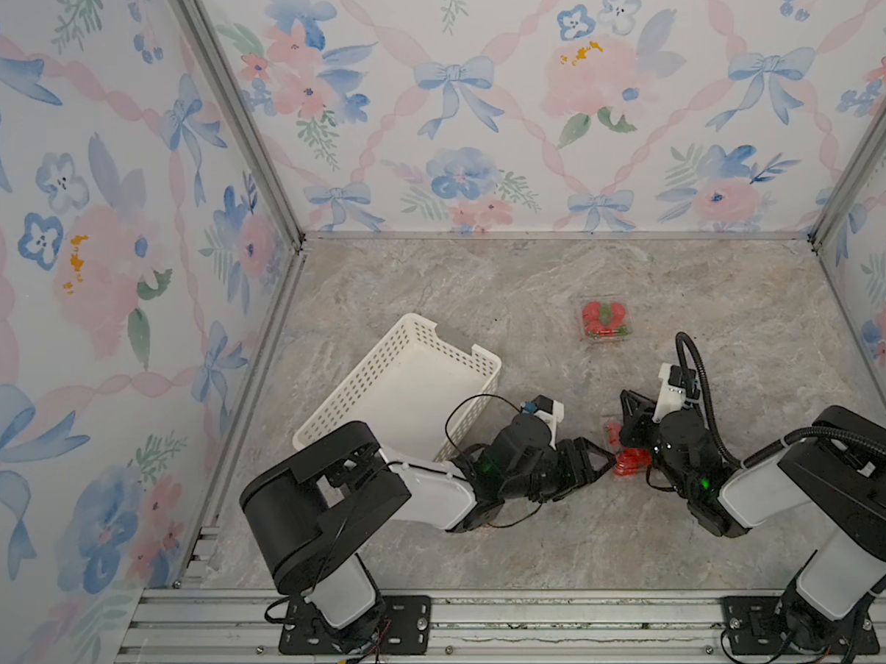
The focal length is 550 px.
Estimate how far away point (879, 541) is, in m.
0.477
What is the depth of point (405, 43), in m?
0.935
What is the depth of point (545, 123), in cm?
105.4
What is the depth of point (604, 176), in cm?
115.7
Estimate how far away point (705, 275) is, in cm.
117.0
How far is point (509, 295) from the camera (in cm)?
113.2
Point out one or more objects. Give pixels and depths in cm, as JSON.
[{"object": "aluminium mounting rail", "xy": [502, 650], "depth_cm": 74.8}]
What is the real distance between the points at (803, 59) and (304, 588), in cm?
105.9
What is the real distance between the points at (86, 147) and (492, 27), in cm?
60.3
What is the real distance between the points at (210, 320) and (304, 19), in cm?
53.1
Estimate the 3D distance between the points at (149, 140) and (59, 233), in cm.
25.8
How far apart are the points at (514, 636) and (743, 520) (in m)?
0.354
